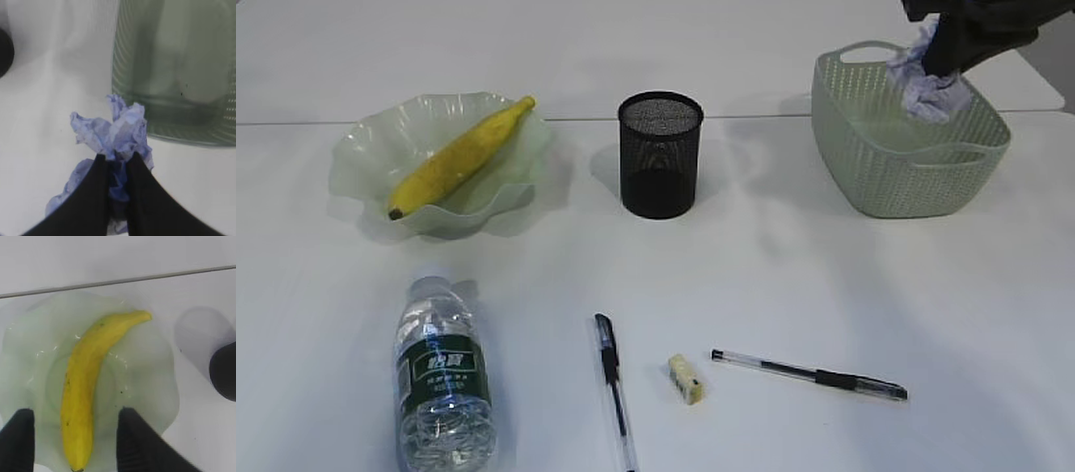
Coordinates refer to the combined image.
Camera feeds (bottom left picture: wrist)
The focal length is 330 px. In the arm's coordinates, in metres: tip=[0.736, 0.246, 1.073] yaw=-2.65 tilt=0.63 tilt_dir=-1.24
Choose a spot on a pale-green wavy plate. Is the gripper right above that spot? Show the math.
Pale-green wavy plate: at (16, 340)
Going straight down, the gripper lands at: (46, 430)
Error right in the image ≈ -0.040 m
Error up in the image ≈ 0.103 m
Image right, in the arm's axes = (cos(yaw), sin(yaw)) = (cos(-2.65), sin(-2.65)) = (-0.882, -0.472)
Image up, in the arm's axes = (-sin(yaw), cos(yaw)) = (0.472, -0.882)
Move = error right × image right + error up × image up = -0.040 × (-0.882, -0.472) + 0.103 × (0.472, -0.882) = (0.084, -0.072) m
Goal = tip + move = (0.736, 0.246) + (0.084, -0.072) = (0.820, 0.174) m
Length of the move = √(0.084² + (-0.072)²) = 0.111 m
Lined up (within 0.02 m)? 0.111 ≥ 0.02, so no
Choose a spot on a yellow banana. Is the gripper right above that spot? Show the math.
Yellow banana: at (87, 387)
Going straight down, the gripper lands at: (46, 430)
Error right in the image ≈ 0.047 m
Error up in the image ≈ 0.049 m
Image right, in the arm's axes = (cos(yaw), sin(yaw)) = (cos(-2.65), sin(-2.65)) = (-0.882, -0.472)
Image up, in the arm's axes = (-sin(yaw), cos(yaw)) = (0.472, -0.882)
Move = error right × image right + error up × image up = 0.047 × (-0.882, -0.472) + 0.049 × (0.472, -0.882) = (-0.018, -0.065) m
Goal = tip + move = (0.736, 0.246) + (-0.018, -0.065) = (0.718, 0.181) m
Length of the move = √((-0.018)² + (-0.065)²) = 0.067 m
Lined up (within 0.02 m)? 0.067 ≥ 0.02, so no
